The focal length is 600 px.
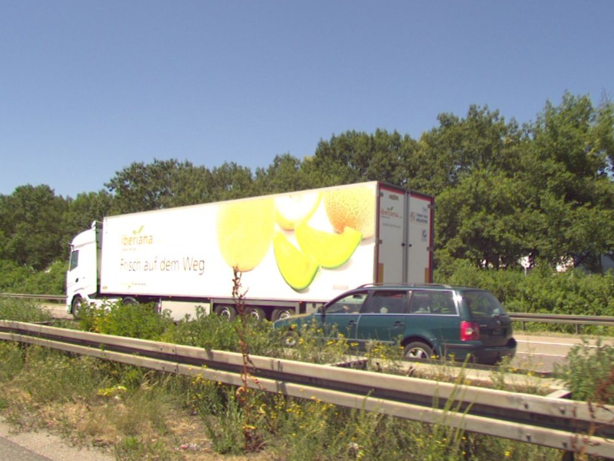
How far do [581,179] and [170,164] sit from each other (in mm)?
48499

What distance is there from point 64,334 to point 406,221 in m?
8.36

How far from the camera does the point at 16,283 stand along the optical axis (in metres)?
61.5

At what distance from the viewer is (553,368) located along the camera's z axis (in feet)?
25.1

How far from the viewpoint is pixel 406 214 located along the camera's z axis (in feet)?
45.5

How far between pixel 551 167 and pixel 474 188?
79.4 feet

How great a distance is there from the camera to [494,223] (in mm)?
14719

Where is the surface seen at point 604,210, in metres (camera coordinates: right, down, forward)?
(16.08, -1.05, 32.05)

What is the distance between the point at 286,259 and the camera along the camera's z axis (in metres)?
16.4

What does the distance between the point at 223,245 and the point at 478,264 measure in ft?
26.1

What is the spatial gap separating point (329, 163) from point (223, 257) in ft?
97.4

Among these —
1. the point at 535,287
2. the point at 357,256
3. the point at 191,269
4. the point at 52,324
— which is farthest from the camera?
the point at 191,269

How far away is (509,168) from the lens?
42176 mm

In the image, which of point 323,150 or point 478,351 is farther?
point 323,150

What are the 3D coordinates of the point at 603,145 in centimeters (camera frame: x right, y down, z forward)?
(1731, -481, 3477)

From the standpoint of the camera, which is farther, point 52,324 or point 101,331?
point 52,324

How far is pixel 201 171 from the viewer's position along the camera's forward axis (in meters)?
63.8

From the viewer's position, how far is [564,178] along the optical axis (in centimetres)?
3555

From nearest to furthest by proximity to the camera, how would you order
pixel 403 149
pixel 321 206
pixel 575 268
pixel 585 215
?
pixel 321 206, pixel 575 268, pixel 585 215, pixel 403 149

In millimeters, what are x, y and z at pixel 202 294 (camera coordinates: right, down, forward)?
(-3322, 1991, 19011)

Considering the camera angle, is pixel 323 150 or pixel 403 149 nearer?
pixel 403 149

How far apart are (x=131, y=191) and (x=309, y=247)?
55.3 metres

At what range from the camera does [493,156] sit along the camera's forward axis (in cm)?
3925
